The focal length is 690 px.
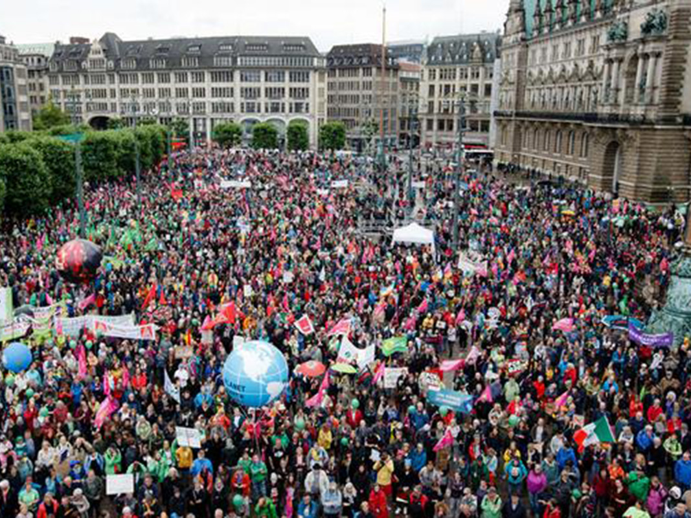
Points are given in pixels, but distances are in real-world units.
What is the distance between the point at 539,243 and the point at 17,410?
26.8 meters

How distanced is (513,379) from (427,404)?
2482mm

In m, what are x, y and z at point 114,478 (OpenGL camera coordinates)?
(-4.59, -4.38, -13.45)

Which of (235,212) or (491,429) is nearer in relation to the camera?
(491,429)

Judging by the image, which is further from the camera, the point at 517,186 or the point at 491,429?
the point at 517,186

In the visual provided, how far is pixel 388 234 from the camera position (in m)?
40.0

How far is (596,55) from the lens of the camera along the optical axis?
64753mm

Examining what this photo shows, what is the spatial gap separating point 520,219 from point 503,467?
88.8 feet

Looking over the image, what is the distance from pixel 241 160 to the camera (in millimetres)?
74558

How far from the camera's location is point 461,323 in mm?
23401

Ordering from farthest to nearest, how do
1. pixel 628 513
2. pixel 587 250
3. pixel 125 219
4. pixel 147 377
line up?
pixel 125 219 → pixel 587 250 → pixel 147 377 → pixel 628 513

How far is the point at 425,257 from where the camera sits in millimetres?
32436

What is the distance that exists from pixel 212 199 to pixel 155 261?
55.0 ft

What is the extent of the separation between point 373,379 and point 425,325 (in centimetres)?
470

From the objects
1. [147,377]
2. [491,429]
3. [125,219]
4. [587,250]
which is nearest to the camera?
[491,429]

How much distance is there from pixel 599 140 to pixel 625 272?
3377 centimetres

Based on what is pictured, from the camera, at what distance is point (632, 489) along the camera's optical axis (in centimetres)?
1402

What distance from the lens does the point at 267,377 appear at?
1495 cm

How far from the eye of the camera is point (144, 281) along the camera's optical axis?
27997 millimetres

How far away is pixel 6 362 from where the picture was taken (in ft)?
58.9

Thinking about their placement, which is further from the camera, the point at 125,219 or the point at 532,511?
the point at 125,219

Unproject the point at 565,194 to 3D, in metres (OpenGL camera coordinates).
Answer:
(16.38, 4.81, -52.18)

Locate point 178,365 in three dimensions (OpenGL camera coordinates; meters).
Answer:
(-5.03, -3.21, -20.43)
